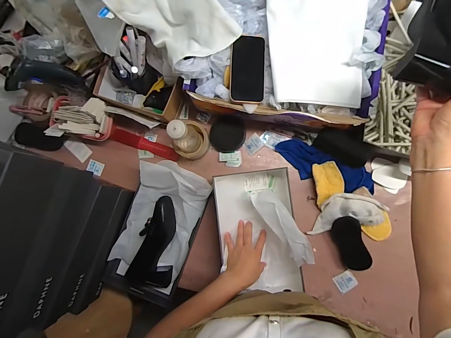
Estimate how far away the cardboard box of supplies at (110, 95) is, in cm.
63.6
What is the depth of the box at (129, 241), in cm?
62.2
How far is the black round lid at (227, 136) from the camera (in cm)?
65.0
